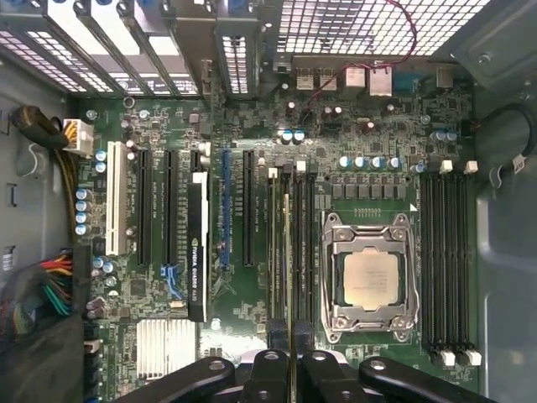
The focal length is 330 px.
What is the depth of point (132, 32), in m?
0.173
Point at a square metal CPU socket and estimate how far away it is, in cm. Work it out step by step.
Pixel: (367, 269)
Edge pixels: (368, 225), (369, 331)
Size in pixels = √((369 − 368)² + (331 − 225)²) = 106 px
Physical size ≈ 8.3 cm
Depth = focal length × physical size / size in pixels = 330 × 8.3 / 106 = 25.8 cm
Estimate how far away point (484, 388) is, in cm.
26.2
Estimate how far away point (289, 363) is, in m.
0.116
